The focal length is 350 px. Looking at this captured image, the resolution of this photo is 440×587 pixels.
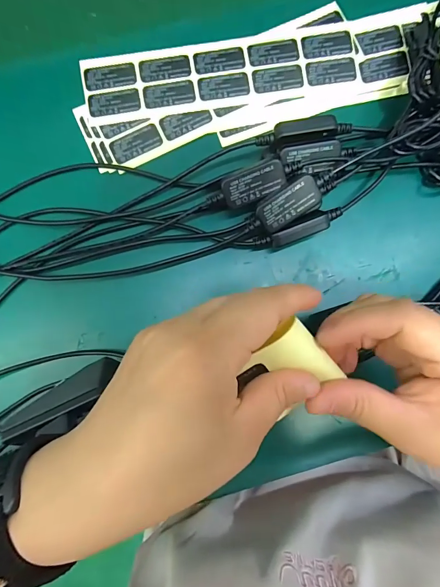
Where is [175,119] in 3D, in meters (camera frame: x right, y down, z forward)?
(-0.033, -0.127, 0.264)

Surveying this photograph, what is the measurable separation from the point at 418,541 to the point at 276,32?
341 mm

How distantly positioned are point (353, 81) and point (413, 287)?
16.2 centimetres

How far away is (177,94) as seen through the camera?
10.46 inches

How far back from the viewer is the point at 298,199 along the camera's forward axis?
0.23 metres

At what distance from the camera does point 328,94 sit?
0.27 metres

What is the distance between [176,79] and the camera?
0.875ft

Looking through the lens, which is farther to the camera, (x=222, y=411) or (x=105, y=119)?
(x=105, y=119)

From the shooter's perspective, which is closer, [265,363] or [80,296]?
[265,363]

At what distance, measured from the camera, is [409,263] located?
10.31 inches

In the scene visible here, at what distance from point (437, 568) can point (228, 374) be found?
5.45 inches

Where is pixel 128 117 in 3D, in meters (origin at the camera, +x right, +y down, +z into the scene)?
(-0.067, -0.129, 0.265)

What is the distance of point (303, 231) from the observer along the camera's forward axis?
0.24m

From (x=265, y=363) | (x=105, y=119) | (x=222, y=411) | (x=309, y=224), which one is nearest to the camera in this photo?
(x=222, y=411)

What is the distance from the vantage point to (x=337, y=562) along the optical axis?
0.17m

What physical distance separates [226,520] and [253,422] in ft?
0.41

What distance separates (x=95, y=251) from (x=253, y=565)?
21.4 cm

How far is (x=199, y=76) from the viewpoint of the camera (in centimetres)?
26.7

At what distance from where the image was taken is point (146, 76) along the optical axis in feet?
0.88

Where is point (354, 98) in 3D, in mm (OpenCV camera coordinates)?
(102, -147, 268)

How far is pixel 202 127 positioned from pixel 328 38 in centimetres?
11.6

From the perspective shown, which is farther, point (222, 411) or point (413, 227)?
point (413, 227)

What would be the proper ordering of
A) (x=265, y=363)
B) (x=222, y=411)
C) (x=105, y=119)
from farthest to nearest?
1. (x=105, y=119)
2. (x=265, y=363)
3. (x=222, y=411)
